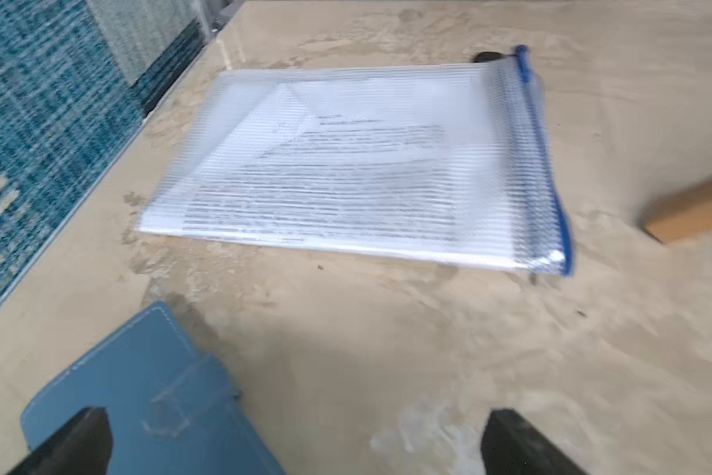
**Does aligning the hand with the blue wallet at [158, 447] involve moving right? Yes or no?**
No

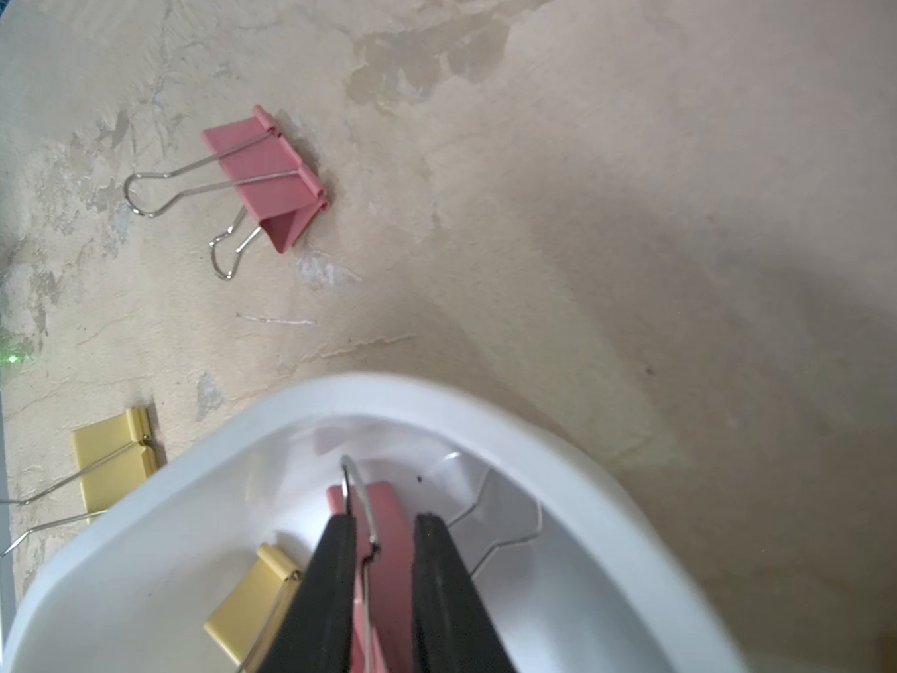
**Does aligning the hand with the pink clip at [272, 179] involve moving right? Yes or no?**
No

